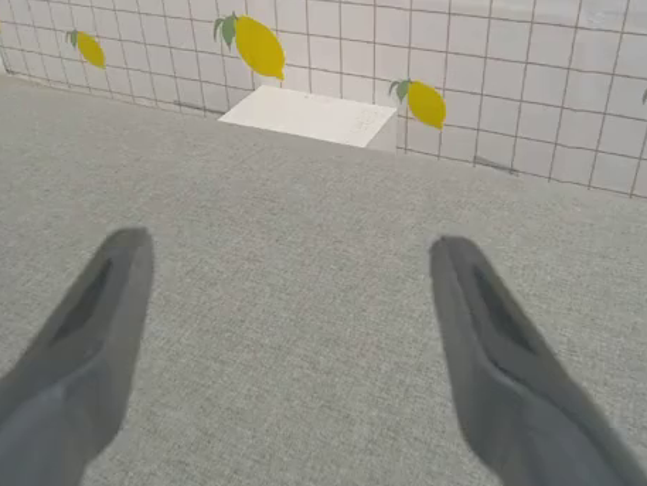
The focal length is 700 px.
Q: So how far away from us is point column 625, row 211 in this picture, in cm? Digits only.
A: 36.7
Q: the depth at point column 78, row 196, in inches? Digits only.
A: 15.1
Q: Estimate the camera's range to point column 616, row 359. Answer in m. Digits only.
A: 0.281
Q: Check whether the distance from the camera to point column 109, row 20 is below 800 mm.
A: no
